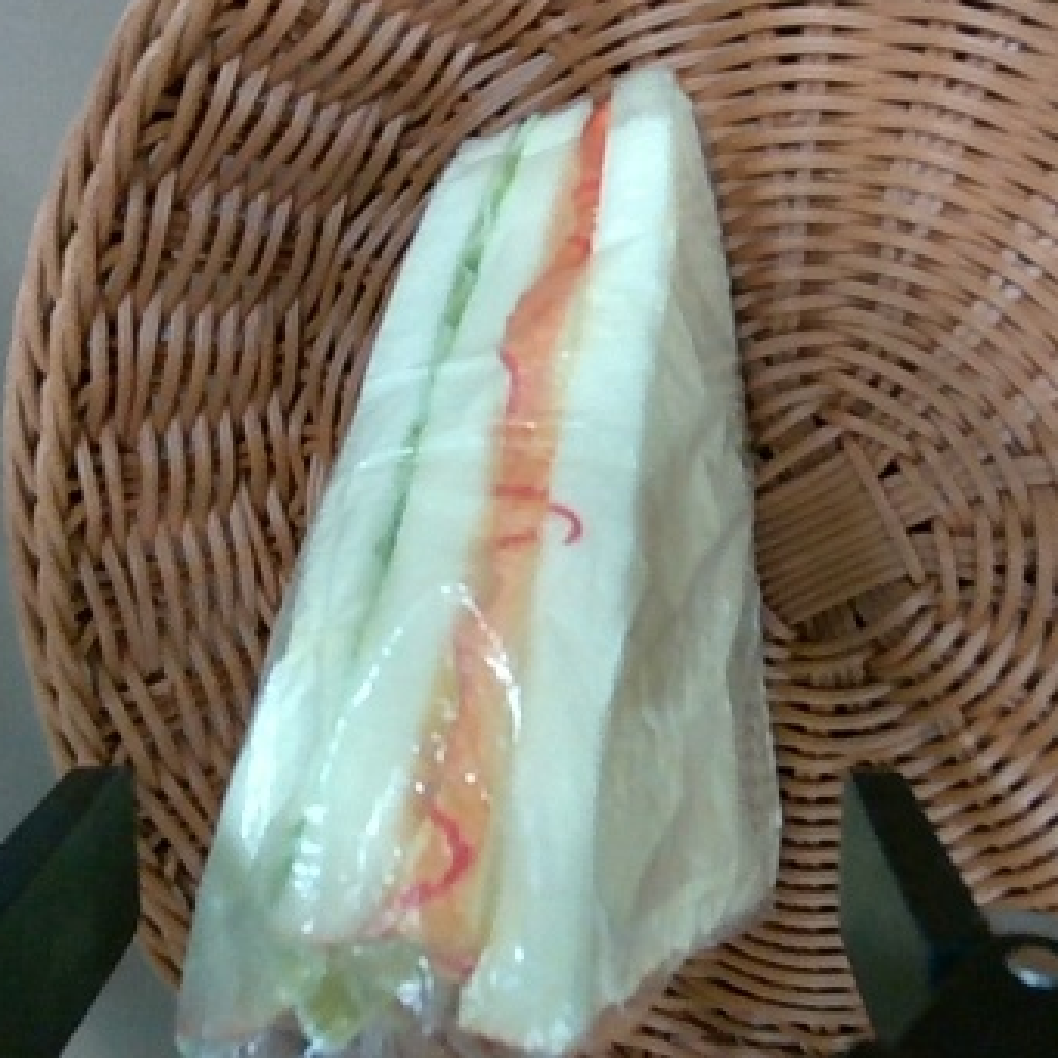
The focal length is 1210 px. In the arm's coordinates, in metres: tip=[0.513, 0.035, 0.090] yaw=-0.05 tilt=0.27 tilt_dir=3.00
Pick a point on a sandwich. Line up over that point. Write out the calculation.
Sandwich: pixel (519, 637)
Spot straight below the gripper: (499, 789)
Offset right in the image ~ 0.008 m
Offset up in the image ~ 0.026 m
Image right, in the arm's axes = (cos(yaw), sin(yaw)) = (cos(-0.05), sin(-0.05)) = (0.999, -0.050)
Image up, in the arm's axes = (-sin(yaw), cos(yaw)) = (0.050, 0.999)
Move = offset right * image right + offset up * image up = 0.008 * (0.999, -0.050) + 0.026 * (0.050, 0.999) = (0.009, 0.026) m
Target = tip + move = (0.513, 0.035) + (0.009, 0.026) = (0.522, 0.061) m
Length of the move = sqrt(0.009**2 + 0.026**2) = 0.028 m
Lined up before the move (within 0.02 m)? 0.028 >= 0.02, so no
